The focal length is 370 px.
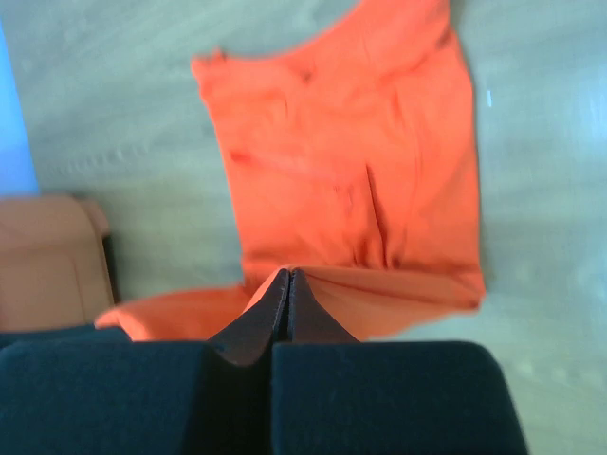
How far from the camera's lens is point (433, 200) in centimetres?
26.4

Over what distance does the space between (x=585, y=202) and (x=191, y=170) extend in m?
0.352

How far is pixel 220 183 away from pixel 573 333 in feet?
1.062

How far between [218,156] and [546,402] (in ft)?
1.141

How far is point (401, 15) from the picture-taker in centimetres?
25.1

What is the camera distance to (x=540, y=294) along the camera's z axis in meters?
0.249

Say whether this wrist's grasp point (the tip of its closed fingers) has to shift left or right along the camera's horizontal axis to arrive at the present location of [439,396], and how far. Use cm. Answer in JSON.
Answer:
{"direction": "right", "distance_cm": 1.7}

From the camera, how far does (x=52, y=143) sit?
561mm

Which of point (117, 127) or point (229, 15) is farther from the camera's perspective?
point (117, 127)

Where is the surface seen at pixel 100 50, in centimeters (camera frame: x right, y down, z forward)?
(-25.4, -22.0, 45.3)

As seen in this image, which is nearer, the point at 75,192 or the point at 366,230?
the point at 366,230

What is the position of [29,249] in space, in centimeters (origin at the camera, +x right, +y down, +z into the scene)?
(-32.2, 2.4, 42.9)

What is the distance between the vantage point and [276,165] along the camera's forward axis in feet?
1.094

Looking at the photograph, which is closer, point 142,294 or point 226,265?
point 226,265

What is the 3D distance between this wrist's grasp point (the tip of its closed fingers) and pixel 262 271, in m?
0.212

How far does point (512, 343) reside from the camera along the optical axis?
0.867 feet

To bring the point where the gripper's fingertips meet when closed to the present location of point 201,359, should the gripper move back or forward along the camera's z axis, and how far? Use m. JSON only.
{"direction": "back", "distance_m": 0.111}

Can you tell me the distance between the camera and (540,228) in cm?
24.2

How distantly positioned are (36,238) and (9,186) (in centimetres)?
27.7

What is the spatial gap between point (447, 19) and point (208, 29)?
227 mm

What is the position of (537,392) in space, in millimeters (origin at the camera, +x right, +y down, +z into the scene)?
(164, 116, 262)

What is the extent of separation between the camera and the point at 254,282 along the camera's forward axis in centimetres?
36.5

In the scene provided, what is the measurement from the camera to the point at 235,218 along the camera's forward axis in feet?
1.245

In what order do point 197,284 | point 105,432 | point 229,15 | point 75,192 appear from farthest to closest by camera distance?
point 75,192 → point 197,284 → point 229,15 → point 105,432

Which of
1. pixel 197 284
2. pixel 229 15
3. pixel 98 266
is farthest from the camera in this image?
pixel 98 266

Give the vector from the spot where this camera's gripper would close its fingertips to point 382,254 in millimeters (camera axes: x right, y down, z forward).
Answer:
(66, 0, 142)

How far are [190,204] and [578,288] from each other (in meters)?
0.361
